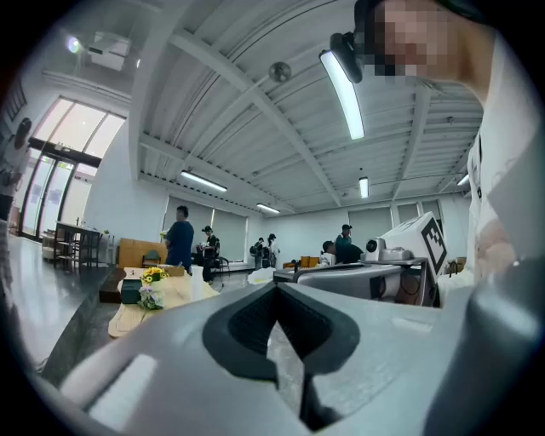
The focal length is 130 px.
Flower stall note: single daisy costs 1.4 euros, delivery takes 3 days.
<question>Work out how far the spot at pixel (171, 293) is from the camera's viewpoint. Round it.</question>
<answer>0.7 meters.</answer>
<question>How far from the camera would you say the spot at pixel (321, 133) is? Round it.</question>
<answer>1.8 meters.</answer>
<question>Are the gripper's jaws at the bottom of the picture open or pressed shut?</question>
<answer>Slightly open</answer>
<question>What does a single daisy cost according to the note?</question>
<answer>A single daisy costs 1.4 euros.</answer>
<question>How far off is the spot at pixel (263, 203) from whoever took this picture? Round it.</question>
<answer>4.8 meters.</answer>
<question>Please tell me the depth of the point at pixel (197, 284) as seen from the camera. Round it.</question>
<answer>0.7 meters.</answer>
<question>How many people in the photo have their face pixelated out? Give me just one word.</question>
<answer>One</answer>
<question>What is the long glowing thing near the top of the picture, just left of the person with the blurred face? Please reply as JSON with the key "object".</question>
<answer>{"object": "ceiling light"}</answer>
